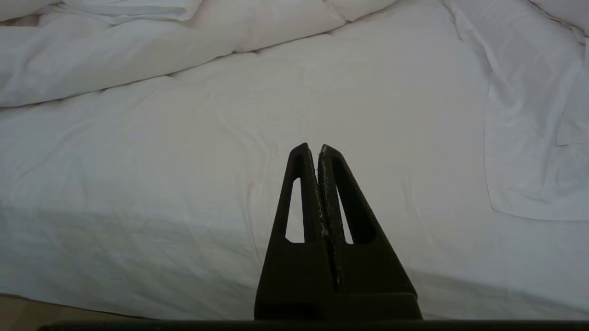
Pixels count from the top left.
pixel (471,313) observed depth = 0.30 meters
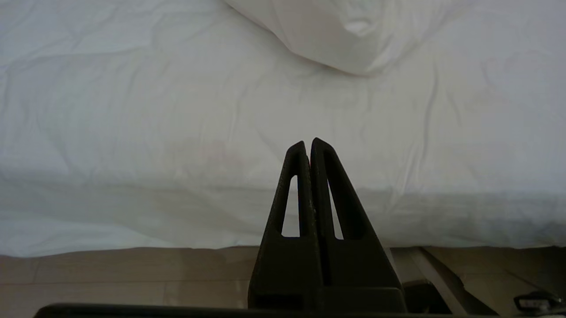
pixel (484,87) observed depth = 0.52 meters
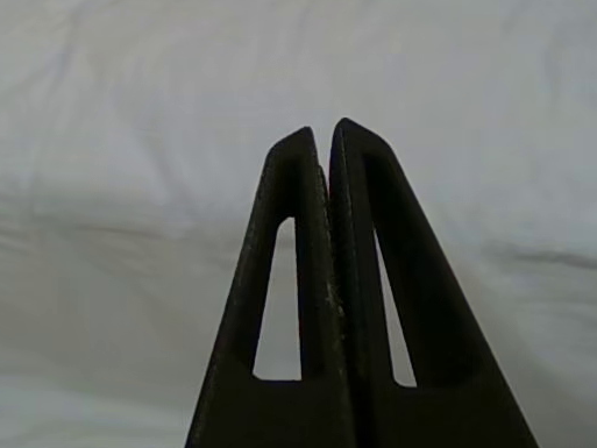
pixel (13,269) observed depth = 0.47 meters
